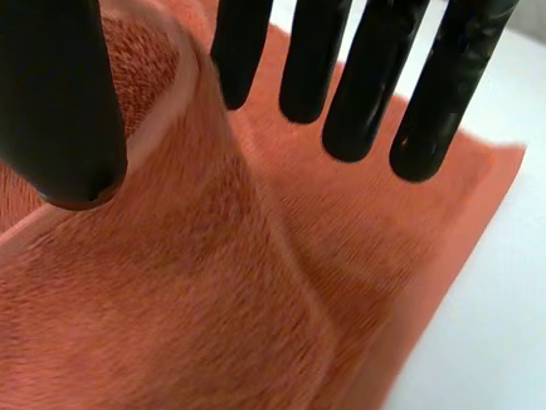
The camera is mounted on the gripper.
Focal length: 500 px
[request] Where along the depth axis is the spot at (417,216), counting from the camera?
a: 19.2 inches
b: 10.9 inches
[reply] b: 10.9 inches
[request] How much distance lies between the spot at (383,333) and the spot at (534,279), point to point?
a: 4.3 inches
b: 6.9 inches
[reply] a: 4.3 inches
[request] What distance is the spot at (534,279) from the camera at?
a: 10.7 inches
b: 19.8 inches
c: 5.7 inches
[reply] a: 10.7 inches
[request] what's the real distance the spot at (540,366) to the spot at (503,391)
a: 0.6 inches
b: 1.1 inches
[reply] b: 1.1 inches
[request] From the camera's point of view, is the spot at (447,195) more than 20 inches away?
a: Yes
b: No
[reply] b: No
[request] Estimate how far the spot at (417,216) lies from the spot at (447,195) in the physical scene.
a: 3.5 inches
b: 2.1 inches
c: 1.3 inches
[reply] c: 1.3 inches
